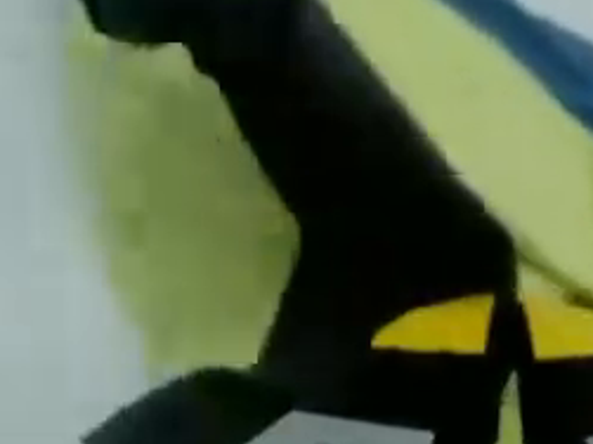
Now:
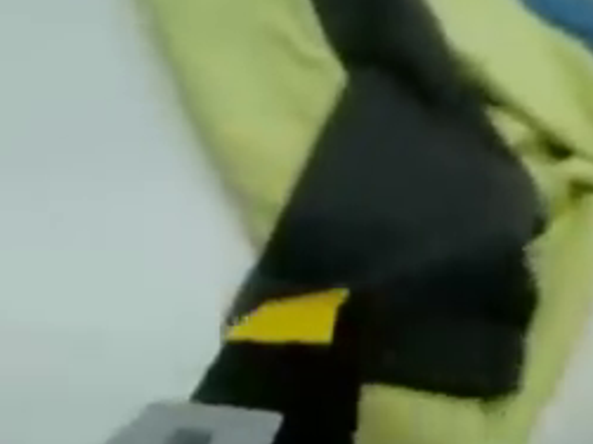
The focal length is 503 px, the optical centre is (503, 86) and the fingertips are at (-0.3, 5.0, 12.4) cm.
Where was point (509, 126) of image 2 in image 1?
[530, 290]
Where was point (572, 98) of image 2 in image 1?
out of view
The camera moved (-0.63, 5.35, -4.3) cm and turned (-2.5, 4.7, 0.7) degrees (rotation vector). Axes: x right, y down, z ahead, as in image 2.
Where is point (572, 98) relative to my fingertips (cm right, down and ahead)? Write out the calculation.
Match in image 1: out of view, so can't triangulate
Estimated depth ~ 27.5 cm
Right of the camera = (x - centre x) * depth / focal length = (572 - 503) * 27.5 / 503 = 3.8 cm
Down from the camera = (y - centre y) * depth / focal length = (98 - 86) * 27.5 / 503 = 0.7 cm
From the fingertips = (right, down, depth) - fingertips = (3.8, 0.7, 27.5) - (-0.3, 5.0, 12.4) = (4.1, -4.3, 15.1) cm
Would the fingertips close on that exact spot? no
